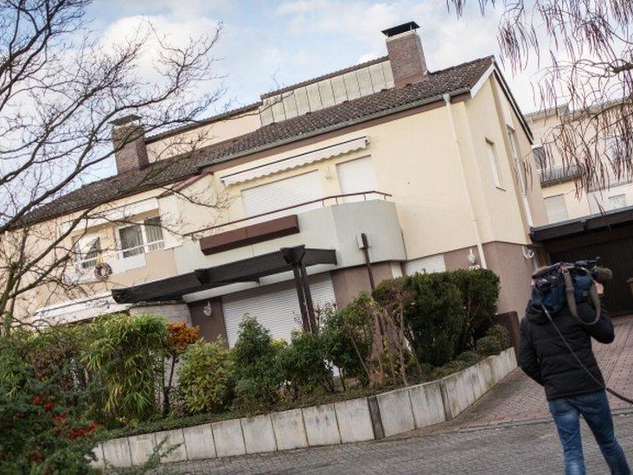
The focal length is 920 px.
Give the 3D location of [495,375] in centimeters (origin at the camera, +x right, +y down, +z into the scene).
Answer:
(324, 248, 1652)

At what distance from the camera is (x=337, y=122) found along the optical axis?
2429cm

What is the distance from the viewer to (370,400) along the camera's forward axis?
12679mm

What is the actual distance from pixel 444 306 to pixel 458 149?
785 cm

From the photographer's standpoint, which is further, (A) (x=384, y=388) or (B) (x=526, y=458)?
(A) (x=384, y=388)

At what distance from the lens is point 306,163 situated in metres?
24.5

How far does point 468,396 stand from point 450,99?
34.1 feet

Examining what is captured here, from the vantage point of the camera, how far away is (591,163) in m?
8.54

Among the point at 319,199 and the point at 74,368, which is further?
the point at 319,199

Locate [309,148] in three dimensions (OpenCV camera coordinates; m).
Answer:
(-0.20, -2.39, 24.67)

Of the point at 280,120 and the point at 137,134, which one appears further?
the point at 280,120

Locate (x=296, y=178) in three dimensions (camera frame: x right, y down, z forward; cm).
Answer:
(-55, -159, 2492)

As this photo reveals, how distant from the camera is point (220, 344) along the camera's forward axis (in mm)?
15379

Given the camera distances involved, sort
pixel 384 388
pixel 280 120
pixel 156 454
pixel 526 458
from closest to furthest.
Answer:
1. pixel 156 454
2. pixel 526 458
3. pixel 384 388
4. pixel 280 120

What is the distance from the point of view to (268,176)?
988 inches

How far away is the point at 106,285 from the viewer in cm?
2361

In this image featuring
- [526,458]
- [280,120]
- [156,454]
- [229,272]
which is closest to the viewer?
[156,454]

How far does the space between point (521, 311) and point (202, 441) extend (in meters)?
12.6

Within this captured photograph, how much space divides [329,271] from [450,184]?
373cm

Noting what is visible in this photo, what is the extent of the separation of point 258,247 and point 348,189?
10.2 feet

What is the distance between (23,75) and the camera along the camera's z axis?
10.4 m

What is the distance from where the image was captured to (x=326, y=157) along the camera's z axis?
79.5 feet

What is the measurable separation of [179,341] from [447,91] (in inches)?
417
